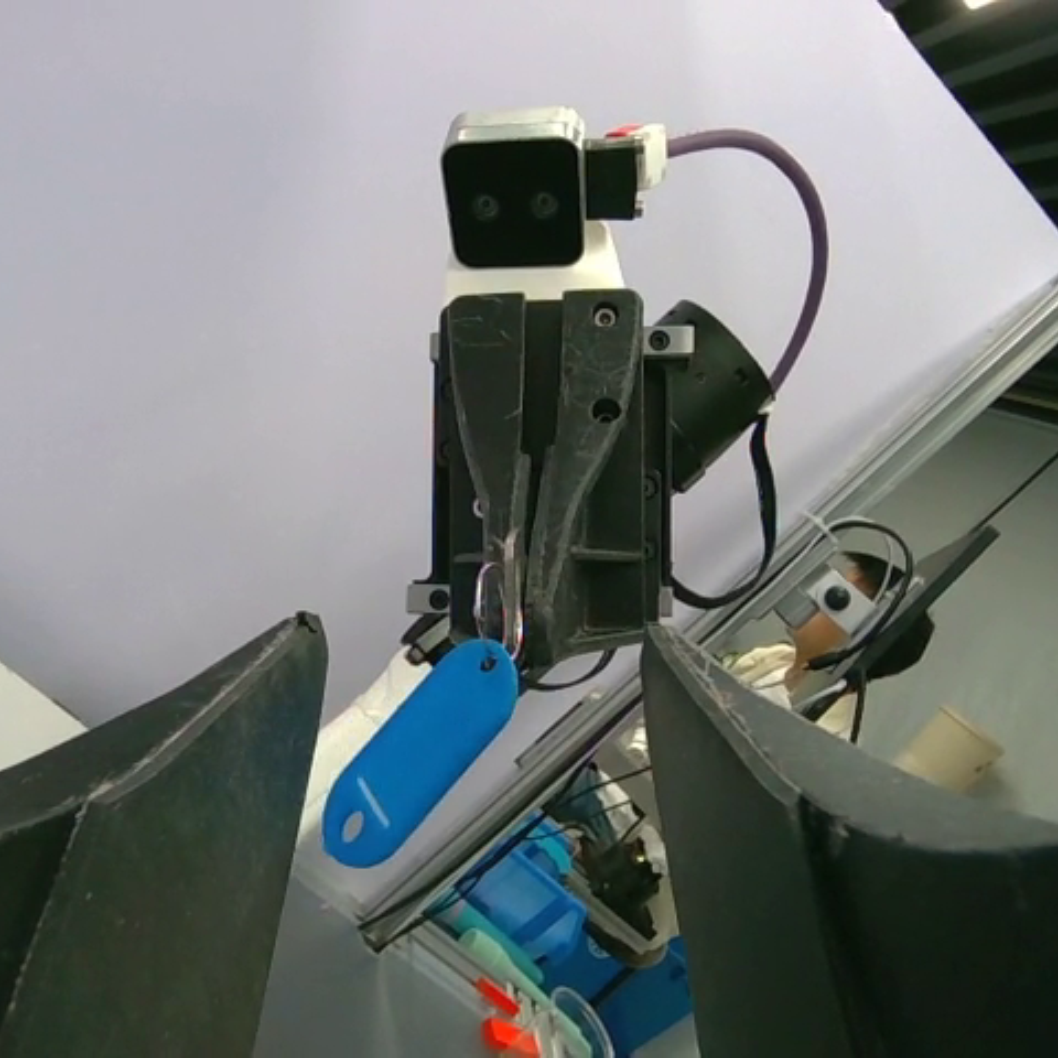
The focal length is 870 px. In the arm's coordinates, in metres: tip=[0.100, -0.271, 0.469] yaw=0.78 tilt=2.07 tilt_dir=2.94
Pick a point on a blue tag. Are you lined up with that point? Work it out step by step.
Blue tag: at (386, 792)
Going straight down, the gripper lands at: (402, 709)
Error right in the picture ~ 0.008 m
Error up in the picture ~ -0.003 m
Picture right, in the arm's axes = (cos(yaw), sin(yaw)) = (cos(0.78), sin(0.78)) = (0.711, 0.703)
Picture up, in the arm's axes = (-sin(yaw), cos(yaw)) = (-0.703, 0.711)
Move = error right * picture right + error up * picture up = 0.008 * (0.711, 0.703) + (-0.003) * (-0.703, 0.711) = (0.008, 0.003) m
Target = tip + move = (0.100, -0.271) + (0.008, 0.003) = (0.108, -0.268) m
Distance to move = sqrt(0.008**2 + 0.003**2) = 0.009 m
Lined up (within 0.02 m)? 0.009 < 0.02, so yes
